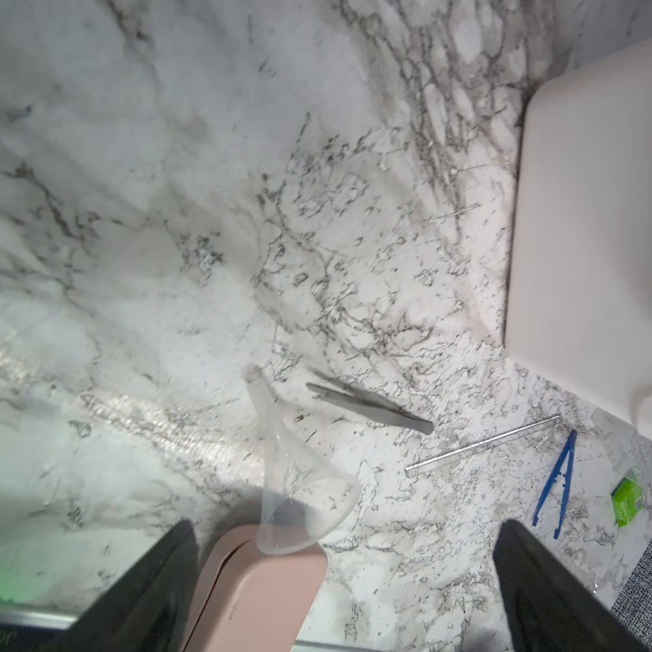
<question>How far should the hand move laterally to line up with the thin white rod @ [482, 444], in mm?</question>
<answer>125 millimeters right.</answer>
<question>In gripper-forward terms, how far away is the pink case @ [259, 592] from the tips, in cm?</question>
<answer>About 5.7 centimeters.</answer>
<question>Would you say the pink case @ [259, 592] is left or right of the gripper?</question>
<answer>Left.</answer>
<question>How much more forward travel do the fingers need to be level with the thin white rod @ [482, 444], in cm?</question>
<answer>About 18.5 centimeters.</answer>
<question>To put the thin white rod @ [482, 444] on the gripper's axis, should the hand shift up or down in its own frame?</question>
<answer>Down.</answer>
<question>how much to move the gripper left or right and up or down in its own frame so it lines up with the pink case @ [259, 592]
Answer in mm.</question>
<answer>44 millimeters left and 118 millimeters down.</answer>
